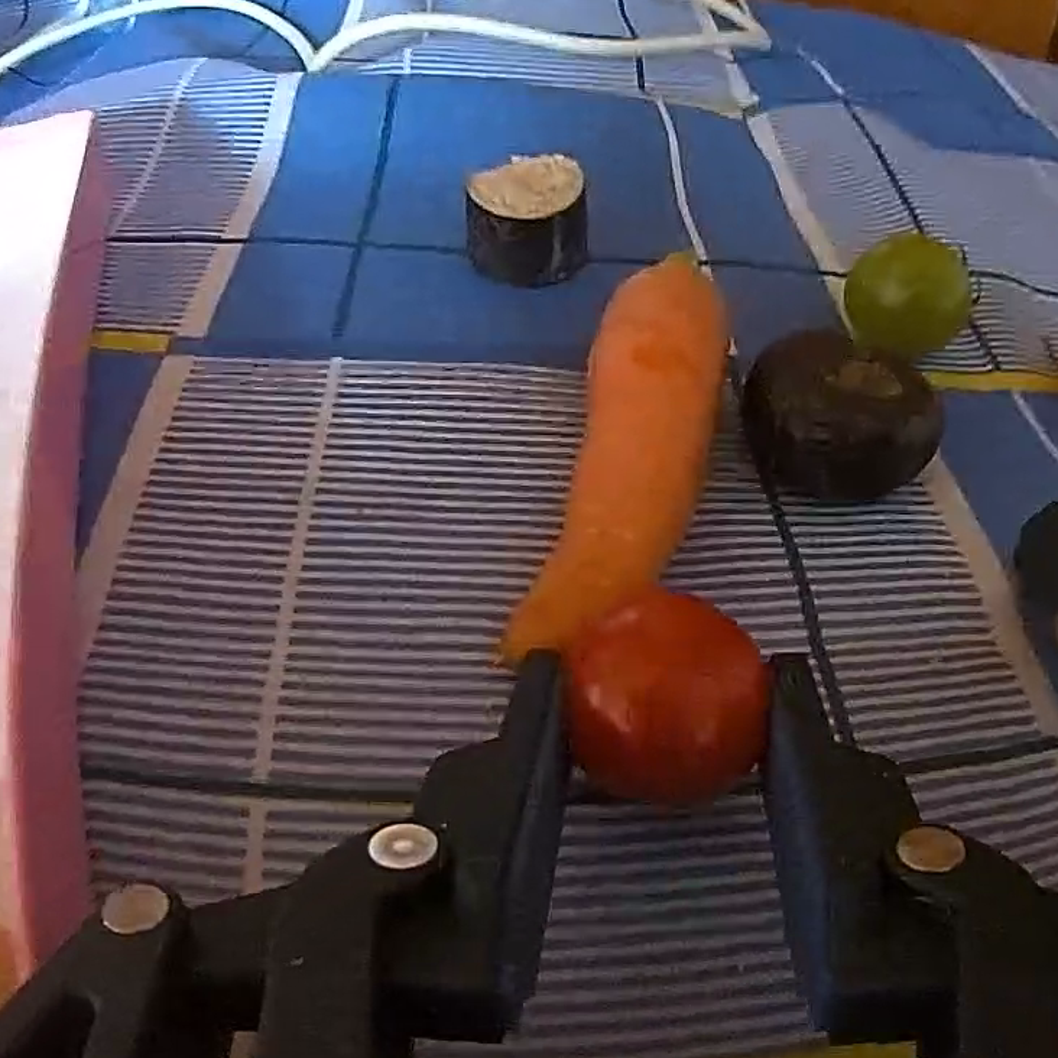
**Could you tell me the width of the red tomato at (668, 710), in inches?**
1.0 in

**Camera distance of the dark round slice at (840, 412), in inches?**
7.1 in

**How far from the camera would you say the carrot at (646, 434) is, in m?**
0.163 m

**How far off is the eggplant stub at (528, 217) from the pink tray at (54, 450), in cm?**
12.6 cm

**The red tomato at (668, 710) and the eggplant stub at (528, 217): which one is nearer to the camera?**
the red tomato

